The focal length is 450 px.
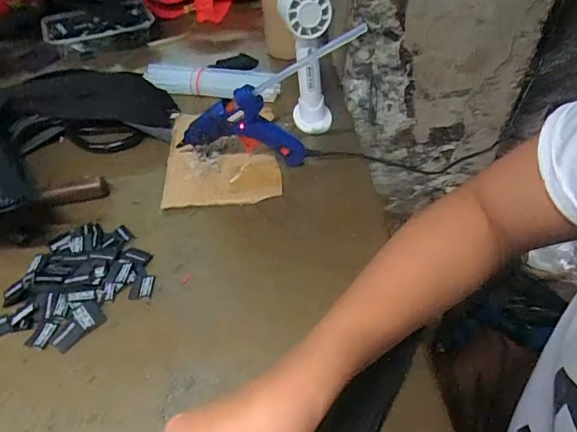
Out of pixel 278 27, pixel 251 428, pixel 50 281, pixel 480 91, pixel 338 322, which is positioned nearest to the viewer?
pixel 251 428

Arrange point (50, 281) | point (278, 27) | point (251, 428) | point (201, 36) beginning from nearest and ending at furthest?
point (251, 428) < point (50, 281) < point (278, 27) < point (201, 36)

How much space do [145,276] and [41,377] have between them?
11.0cm

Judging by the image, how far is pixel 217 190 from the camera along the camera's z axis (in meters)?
0.483

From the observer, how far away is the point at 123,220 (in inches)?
18.46

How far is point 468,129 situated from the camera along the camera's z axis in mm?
594

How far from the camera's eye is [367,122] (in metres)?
0.643

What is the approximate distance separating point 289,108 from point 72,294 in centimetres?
35.7

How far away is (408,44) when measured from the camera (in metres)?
0.500

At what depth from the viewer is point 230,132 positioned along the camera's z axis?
1.609ft

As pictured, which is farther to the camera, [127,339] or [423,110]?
[423,110]

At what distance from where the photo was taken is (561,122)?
0.940 feet

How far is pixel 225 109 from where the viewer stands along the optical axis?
1.542ft

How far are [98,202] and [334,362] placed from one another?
0.332 meters

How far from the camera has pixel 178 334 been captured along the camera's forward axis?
0.373 metres

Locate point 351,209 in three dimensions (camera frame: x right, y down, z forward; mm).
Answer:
(65, -7, 457)

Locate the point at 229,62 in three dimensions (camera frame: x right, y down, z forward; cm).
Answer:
(-8.5, -22.2, 64.6)

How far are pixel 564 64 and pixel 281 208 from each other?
58.9cm

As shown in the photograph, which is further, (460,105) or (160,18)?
(160,18)

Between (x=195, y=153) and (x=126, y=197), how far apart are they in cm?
9.3

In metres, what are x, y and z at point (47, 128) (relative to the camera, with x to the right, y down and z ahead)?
(-0.293, -0.107, 0.548)

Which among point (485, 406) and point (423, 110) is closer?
point (485, 406)

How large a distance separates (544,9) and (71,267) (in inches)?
21.92
